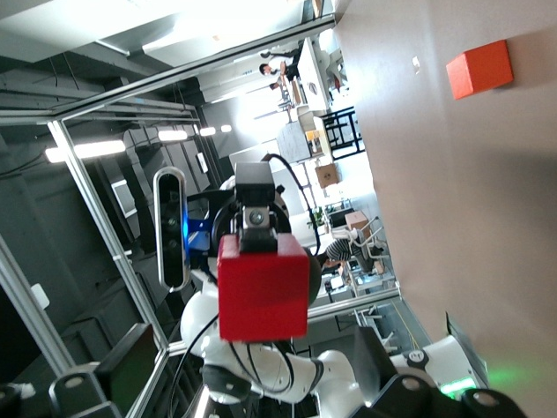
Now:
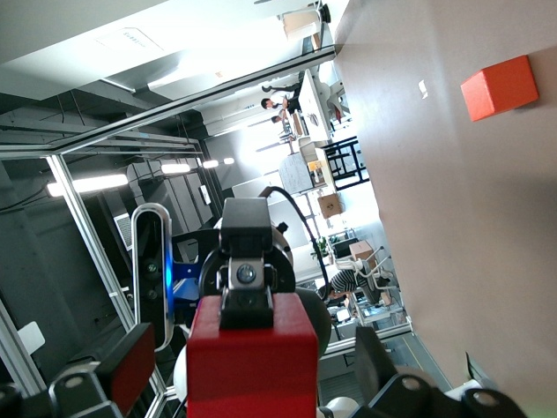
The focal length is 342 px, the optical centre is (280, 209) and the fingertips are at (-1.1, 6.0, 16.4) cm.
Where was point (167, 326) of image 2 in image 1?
[185, 271]
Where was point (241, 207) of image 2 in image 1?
[249, 169]
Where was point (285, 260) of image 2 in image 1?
[283, 214]
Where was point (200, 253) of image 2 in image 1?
[210, 210]
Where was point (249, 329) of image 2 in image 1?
[261, 252]
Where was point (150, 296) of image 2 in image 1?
[170, 245]
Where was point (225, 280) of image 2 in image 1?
[239, 223]
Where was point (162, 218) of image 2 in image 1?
[180, 179]
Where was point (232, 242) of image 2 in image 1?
[244, 194]
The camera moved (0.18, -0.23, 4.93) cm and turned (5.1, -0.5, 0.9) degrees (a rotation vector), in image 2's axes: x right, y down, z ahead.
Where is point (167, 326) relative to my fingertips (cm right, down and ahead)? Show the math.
Match in image 1: (185, 271)
Lens distortion: small
Without the rotation = (185, 271) rotated by (-5.1, 0.5, -0.9) degrees = (188, 304)
Parallax in y = 304 - 326 = -22 px
Pixels from centre = 304 - 209 = 95 px
Depth = (focal length * move down - pixels from centre * move ahead) / parallax = (342 * (-0.23) - 95 * 4.93) / (-22) = (-78.66 - 468.35) / (-22) = -547.01 / (-22) = 24.9 cm
Right of the camera = (x - centre x) * depth / focal length = (167 - 280) * 24.9 / 342 = -8.2 cm
Down from the camera = (y - centre y) * depth / focal length = (326 - 209) * 24.9 / 342 = 8.5 cm
Offset = (right, down, depth) - fingertips = (-8.2, 8.5, 24.9) - (-1.1, 6.0, 16.4) = (-7.1, 2.5, 8.5) cm
Between the fingers? no
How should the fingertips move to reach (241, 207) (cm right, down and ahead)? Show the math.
Match in image 1: (249, 169)
Lens distortion: small
Without the rotation = (249, 169) rotated by (-5.1, 0.5, -0.9) degrees = (252, 200)
Parallax in x = 252 - 241 = 11 px
Pixels from centre = 252 - 280 = -28 px
Depth = (focal length * move right - pixels from centre * move ahead) / parallax = (342 * 0.18 - (-28) * 4.93) / 11 = (61.56 - (-138.04)) / 11 = 199.6 / 11 = 18.1 cm
Right of the camera = (x - centre x) * depth / focal length = (241 - 280) * 18.1 / 342 = -2.1 cm
Down from the camera = (y - centre y) * depth / focal length = (207 - 209) * 18.1 / 342 = -0.1 cm
Offset = (right, down, depth) - fingertips = (-2.1, -0.1, 18.1) - (-1.1, 6.0, 16.4) = (-1.0, -6.1, 1.7) cm
Between the fingers? no
